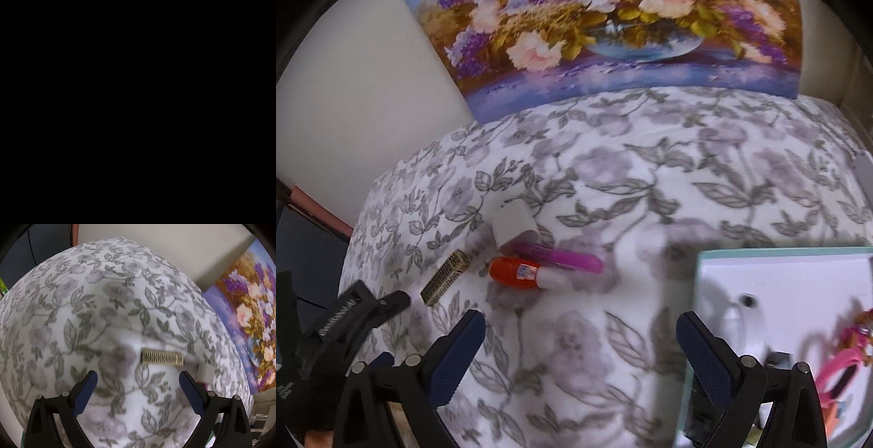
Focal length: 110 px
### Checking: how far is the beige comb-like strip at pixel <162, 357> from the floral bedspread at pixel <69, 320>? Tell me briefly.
It comes to 183 mm.

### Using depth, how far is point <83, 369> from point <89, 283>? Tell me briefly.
I'd say 188 mm.

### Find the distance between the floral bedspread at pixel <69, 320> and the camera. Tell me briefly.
167 mm from the camera.

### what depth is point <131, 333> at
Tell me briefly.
Around 180 mm.

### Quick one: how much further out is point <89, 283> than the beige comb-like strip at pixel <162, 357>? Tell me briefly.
Point <89, 283> is 27 mm farther back.

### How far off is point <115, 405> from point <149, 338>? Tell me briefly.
Estimated: 128 mm.

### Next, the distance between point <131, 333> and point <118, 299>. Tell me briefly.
The distance is about 84 mm.

